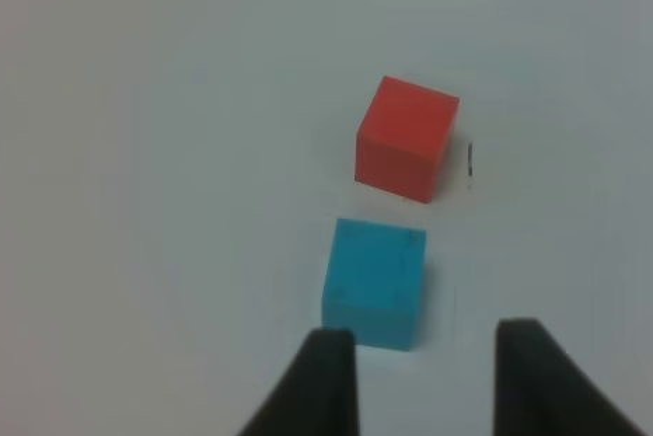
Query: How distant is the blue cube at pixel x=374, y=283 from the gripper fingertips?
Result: Approximately 23.9 centimetres
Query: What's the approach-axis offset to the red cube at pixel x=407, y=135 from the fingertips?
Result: Approximately 27.4 centimetres
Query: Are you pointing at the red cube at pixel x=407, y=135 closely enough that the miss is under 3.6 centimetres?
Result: No
